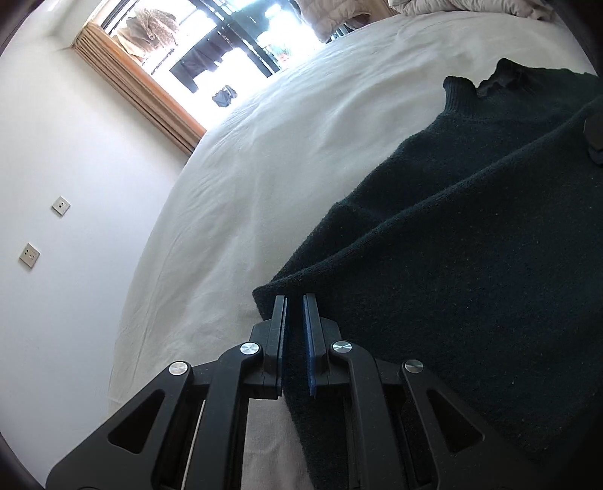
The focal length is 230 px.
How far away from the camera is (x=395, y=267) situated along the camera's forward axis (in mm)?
105

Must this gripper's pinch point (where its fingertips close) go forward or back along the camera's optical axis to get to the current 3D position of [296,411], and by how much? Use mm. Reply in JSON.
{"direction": "back", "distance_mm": 38}

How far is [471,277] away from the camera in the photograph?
80 mm

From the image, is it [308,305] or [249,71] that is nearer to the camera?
[308,305]

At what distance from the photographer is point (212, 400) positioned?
0.163 feet

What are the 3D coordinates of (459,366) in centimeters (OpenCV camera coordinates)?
(6.6, 5.0, 6.6)

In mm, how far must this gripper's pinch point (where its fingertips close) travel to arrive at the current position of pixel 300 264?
23

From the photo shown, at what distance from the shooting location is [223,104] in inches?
116.18

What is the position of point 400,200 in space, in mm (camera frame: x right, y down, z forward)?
(59, -23, 120)

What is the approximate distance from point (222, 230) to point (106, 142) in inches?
66.84

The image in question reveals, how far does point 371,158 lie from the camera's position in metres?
0.166

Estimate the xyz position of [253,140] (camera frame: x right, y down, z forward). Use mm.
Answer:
(-70, -172, 362)

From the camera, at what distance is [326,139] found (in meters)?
0.222

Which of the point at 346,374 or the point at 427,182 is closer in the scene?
the point at 346,374

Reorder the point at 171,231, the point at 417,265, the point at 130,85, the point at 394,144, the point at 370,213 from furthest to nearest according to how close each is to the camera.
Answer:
the point at 130,85 → the point at 171,231 → the point at 394,144 → the point at 370,213 → the point at 417,265

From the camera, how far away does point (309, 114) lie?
0.297 meters

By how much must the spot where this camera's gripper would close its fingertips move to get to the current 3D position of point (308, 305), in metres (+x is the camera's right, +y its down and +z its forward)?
(0.007, -0.004, -0.020)

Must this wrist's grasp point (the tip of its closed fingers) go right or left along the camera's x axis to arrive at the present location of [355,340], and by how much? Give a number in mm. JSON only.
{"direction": "right", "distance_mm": 29}

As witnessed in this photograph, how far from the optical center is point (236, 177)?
30.1 cm

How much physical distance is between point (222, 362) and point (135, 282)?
1.117 ft

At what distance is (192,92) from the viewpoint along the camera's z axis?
2707 millimetres

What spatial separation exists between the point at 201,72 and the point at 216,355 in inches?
147.74

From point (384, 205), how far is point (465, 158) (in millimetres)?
62

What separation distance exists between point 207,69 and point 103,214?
284.2 centimetres

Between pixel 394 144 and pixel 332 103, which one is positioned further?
pixel 332 103

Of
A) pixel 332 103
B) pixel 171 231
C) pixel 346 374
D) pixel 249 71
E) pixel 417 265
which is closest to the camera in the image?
pixel 346 374

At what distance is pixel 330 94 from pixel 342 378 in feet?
1.213
